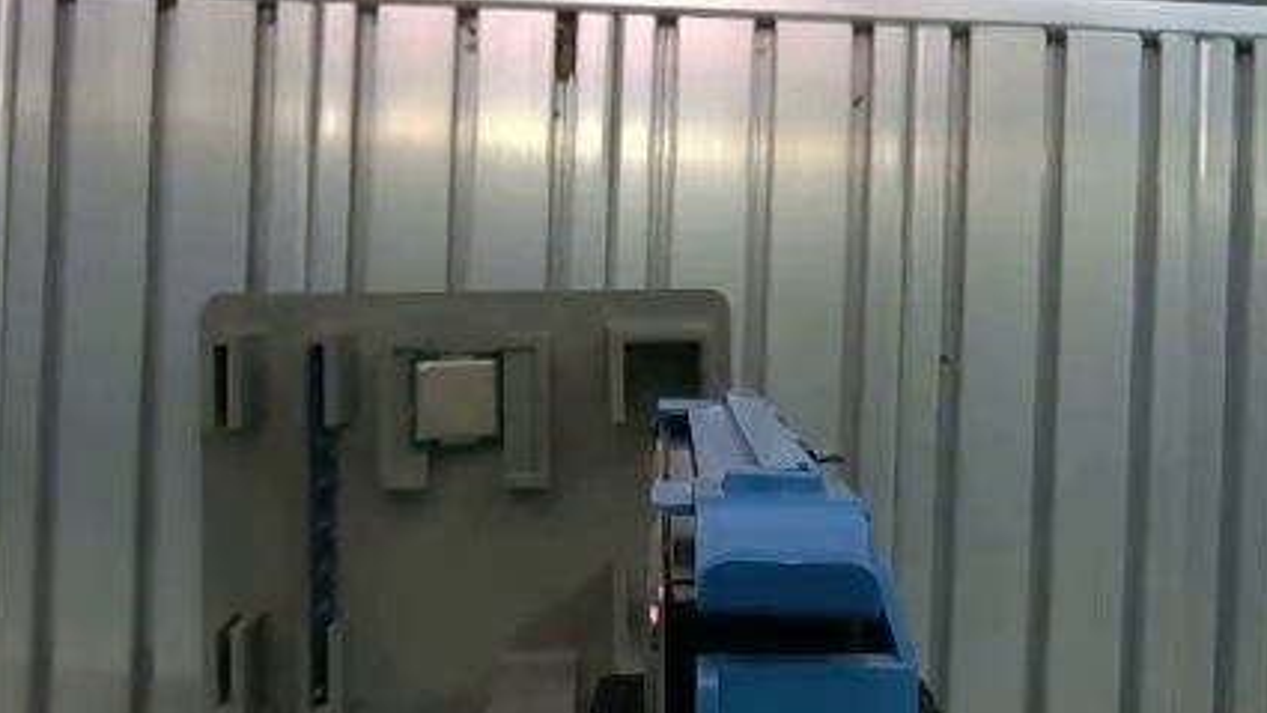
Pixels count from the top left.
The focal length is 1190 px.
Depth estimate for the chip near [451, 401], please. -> 45.6 cm.
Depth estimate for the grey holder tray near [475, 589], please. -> 46.4 cm.
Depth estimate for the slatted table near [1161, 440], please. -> 48.3 cm.
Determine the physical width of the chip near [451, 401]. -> 3.2 cm.
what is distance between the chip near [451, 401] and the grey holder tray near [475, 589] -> 7.5 cm.
